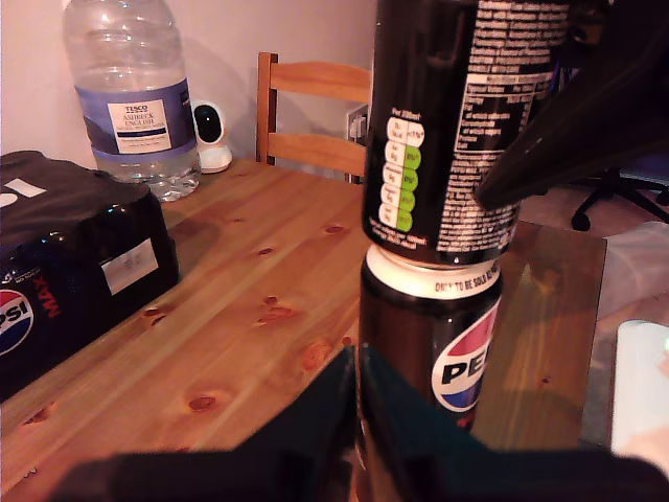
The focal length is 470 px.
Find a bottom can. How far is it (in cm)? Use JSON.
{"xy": [425, 318], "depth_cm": 19.0}
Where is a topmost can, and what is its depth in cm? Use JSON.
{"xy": [465, 68], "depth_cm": 14.0}
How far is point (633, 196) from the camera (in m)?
2.299
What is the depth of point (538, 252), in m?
0.630
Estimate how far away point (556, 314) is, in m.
0.523
